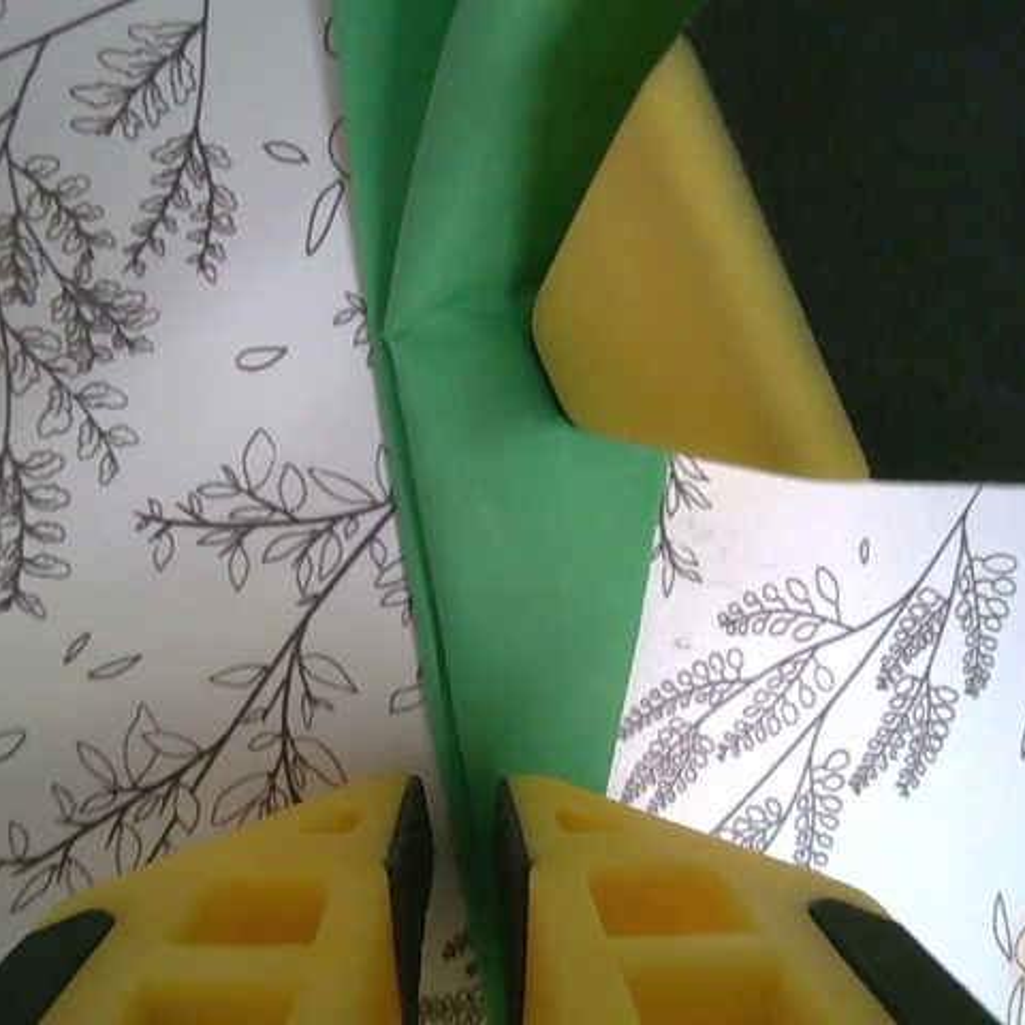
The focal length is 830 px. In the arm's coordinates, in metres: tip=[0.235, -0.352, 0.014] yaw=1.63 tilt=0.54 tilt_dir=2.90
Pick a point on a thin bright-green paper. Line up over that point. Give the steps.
Thin bright-green paper: pixel (500, 558)
Going straight down, the gripper lands at: (456, 814)
Offset right in the image ≈ 0.006 m
Offset up in the image ≈ 0.029 m
Image right, in the arm's axes = (cos(yaw), sin(yaw)) = (cos(1.63), sin(1.63)) = (-0.059, 0.998)
Image up, in the arm's axes = (-sin(yaw), cos(yaw)) = (-0.998, -0.059)
Move = offset right * image right + offset up * image up = 0.006 * (-0.059, 0.998) + 0.029 * (-0.998, -0.059) = (-0.029, 0.004) m
Goal = tip + move = (0.235, -0.352) + (-0.029, 0.004) = (0.206, -0.348) m
Length of the move = sqrt((-0.029)^2 + 0.004^2) = 0.029 m
Lined up before the move (within 0.02 m)? 0.029 >= 0.02, so no
